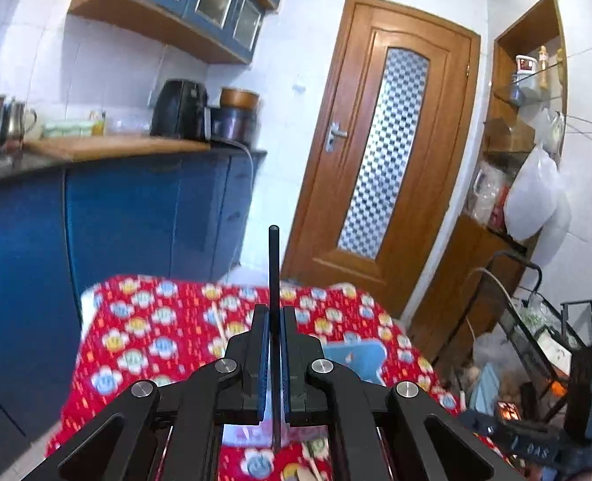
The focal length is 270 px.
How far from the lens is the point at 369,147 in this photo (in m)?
1.446

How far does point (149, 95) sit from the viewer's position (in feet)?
3.628

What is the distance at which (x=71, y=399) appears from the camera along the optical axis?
198mm

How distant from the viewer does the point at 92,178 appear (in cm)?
51.1

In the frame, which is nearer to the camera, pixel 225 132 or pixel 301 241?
pixel 225 132

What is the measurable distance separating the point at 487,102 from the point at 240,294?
65.98 inches

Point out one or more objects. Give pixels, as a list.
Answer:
- thin black chopstick [273, 292]

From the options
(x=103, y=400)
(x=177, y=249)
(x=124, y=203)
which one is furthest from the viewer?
(x=177, y=249)

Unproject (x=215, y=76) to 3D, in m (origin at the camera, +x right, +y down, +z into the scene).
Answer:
(-0.508, -1.075, 1.485)

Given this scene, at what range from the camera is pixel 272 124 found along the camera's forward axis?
1.522 metres

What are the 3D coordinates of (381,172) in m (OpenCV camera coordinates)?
(0.494, -0.388, 1.474)

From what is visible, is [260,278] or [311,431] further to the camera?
[260,278]

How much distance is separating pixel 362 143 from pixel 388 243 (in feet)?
1.986

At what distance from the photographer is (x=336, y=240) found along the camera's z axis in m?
1.648

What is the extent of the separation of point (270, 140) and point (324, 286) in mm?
978

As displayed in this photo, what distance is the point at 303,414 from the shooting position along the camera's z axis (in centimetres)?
6.1

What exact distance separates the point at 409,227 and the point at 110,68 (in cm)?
177.2

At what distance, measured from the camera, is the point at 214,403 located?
0.186 feet
